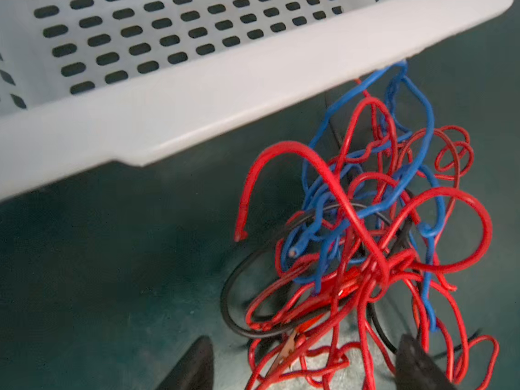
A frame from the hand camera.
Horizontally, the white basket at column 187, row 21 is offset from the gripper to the left.
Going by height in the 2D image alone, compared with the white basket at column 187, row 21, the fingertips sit lower.
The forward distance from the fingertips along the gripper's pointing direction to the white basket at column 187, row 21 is 13 centimeters.
